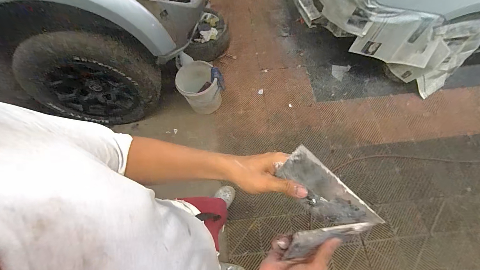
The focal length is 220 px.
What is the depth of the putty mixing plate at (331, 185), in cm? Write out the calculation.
Edges: (299, 145), (382, 223)
Real size: about 16.8 cm
Size in pixels = sqrt((382 - 299)^2 + (223 - 145)^2) = 114 px
Distance = focal length * real size / size in pixels = 220 * 16.8 / 114 = 32.4 cm
